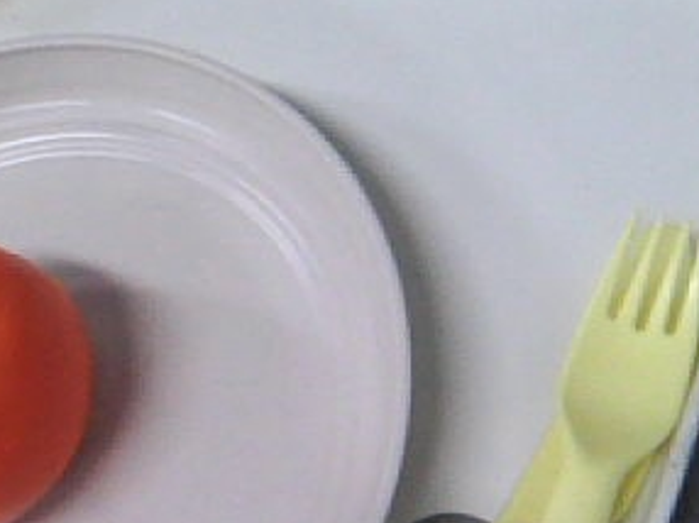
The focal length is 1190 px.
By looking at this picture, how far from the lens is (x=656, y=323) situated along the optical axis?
251mm

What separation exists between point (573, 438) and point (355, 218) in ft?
0.242

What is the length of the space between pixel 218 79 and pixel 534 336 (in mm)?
106

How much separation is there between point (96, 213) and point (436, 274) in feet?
0.300

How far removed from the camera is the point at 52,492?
271 millimetres

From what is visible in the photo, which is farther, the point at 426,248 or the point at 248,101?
the point at 248,101

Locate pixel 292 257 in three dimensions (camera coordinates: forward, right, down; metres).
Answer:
(0.287, -0.014, -0.001)

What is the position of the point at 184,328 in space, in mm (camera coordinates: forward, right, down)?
(284, -40, 16)

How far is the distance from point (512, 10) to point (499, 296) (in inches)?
3.10

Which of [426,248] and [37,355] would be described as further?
[426,248]

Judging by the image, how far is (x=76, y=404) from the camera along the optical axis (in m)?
0.256

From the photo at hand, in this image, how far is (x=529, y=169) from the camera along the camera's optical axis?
284mm

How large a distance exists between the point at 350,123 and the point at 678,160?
0.078 metres

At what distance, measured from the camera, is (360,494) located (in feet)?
0.832

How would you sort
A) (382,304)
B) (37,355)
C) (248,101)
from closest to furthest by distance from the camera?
(37,355)
(382,304)
(248,101)

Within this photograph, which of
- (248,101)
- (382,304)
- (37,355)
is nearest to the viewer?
(37,355)

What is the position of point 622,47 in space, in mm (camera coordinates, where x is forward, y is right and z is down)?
(293, 63, -50)

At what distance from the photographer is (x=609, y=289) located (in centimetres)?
25.4

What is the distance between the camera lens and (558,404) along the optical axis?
24.8cm

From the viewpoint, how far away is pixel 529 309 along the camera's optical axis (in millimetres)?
268

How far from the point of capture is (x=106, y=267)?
0.298 m

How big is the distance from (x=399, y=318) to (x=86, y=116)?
112 millimetres

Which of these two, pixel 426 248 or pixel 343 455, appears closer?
pixel 343 455
